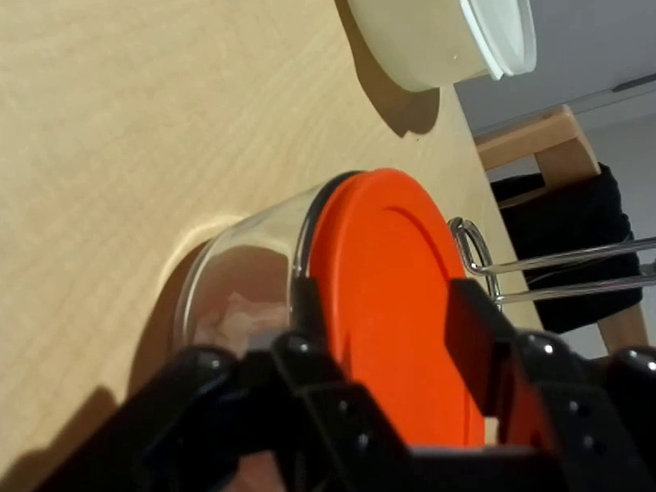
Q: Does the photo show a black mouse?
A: no
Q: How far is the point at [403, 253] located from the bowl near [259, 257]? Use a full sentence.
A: A string stretched from the point at [403, 253] to the bowl near [259, 257] would measure 6.1 cm.
